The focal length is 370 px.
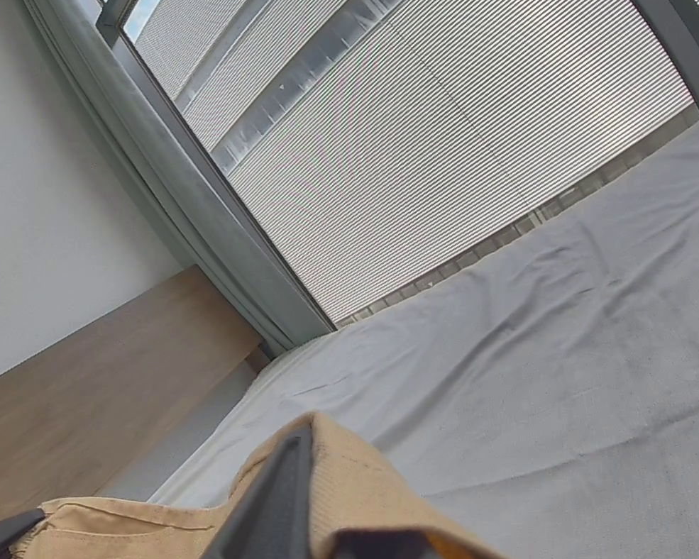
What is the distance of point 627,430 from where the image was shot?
0.272m

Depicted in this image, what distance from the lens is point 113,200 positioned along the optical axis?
4.036 ft

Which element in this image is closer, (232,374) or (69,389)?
(69,389)

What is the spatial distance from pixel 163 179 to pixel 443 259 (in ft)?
3.232

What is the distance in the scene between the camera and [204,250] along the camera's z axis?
124.7 centimetres

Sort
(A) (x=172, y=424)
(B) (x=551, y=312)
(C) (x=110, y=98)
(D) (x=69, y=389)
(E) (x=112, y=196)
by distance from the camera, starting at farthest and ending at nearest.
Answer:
(E) (x=112, y=196) > (C) (x=110, y=98) > (A) (x=172, y=424) > (D) (x=69, y=389) > (B) (x=551, y=312)

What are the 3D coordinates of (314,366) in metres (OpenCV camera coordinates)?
(-0.097, 0.244, 1.023)

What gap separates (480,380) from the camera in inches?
19.49

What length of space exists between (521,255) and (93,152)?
1.560m

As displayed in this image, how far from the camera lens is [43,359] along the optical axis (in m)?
0.788

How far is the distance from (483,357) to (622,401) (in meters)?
0.245

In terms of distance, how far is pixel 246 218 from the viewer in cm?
129.3

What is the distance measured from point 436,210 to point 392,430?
70.7 centimetres

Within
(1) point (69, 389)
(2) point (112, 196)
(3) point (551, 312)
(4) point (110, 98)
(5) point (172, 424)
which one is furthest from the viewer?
(2) point (112, 196)

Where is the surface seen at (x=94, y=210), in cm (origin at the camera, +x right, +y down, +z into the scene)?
(-93.8, -23.9, 115.1)

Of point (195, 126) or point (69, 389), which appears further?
point (195, 126)

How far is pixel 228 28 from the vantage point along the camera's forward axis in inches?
41.77

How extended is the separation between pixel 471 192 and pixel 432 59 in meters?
0.386

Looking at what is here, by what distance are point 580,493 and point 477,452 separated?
136 millimetres

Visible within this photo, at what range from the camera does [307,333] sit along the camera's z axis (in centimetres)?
128.0

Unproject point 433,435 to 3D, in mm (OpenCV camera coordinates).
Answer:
(110, 200, 456)

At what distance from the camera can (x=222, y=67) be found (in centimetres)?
113.2

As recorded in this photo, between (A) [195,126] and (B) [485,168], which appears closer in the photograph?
(B) [485,168]
